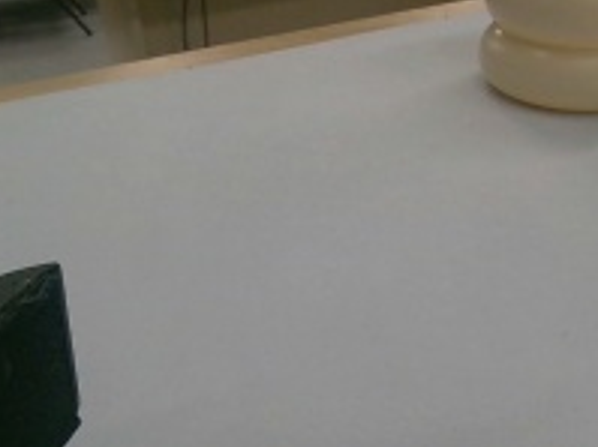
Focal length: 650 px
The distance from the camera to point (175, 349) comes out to 7.9 in.
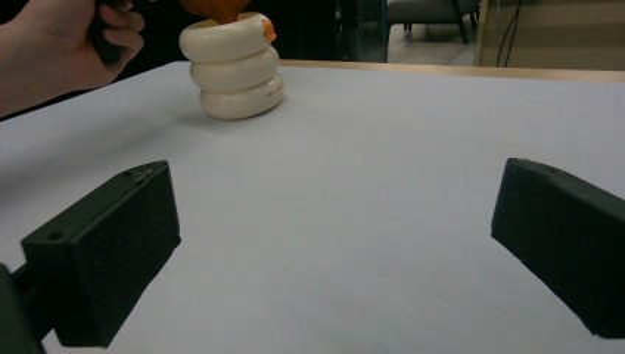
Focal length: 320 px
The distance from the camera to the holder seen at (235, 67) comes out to 13.1 in.
